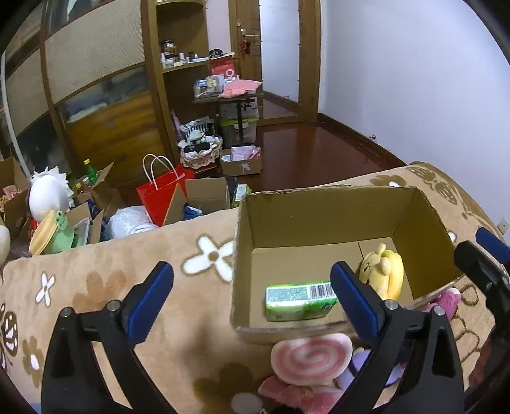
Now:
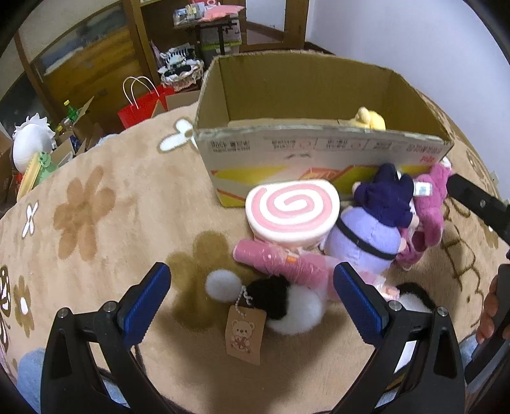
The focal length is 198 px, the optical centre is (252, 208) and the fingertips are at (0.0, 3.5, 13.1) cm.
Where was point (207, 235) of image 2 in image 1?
[231, 365]
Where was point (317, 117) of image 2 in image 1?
[339, 242]
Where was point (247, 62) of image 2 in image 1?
[275, 200]
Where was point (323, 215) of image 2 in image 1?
[337, 365]
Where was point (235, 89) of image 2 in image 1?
[261, 225]
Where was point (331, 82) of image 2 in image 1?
[356, 211]
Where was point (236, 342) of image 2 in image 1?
out of view
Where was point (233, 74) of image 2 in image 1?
[260, 211]
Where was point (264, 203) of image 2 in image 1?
[287, 357]
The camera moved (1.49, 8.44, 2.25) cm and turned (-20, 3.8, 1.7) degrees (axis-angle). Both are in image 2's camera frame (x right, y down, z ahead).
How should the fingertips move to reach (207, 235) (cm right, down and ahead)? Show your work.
Match in image 1: (231, 365)
Lens distortion: too large to triangulate
Depth by eye ≈ 19.9 cm
Right of the camera = (x − centre x) × depth / focal length = (207 − 252) × 19.9 / 198 = -4.5 cm
Down from the camera = (y − centre y) × depth / focal length = (235 − 208) × 19.9 / 198 = 2.7 cm
Offset = (right, down, depth) − fingertips = (-4.5, 2.7, 19.9) − (0.0, 3.5, 13.1) = (-4.5, -0.8, 6.8) cm
Would the fingertips close on that exact spot? no
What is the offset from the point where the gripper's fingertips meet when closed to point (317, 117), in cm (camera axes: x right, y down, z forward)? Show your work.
Match in image 1: (339, 242)
Lens distortion: too large to triangulate
Depth by eye ≈ 26.2 cm
Right of the camera ≈ 9.7 cm
Down from the camera ≈ -13.5 cm
Offset = (right, down, depth) − fingertips = (9.7, -13.5, 26.2) − (0.0, 3.5, 13.1) = (9.7, -17.0, 13.1) cm
Would the fingertips close on that exact spot? no
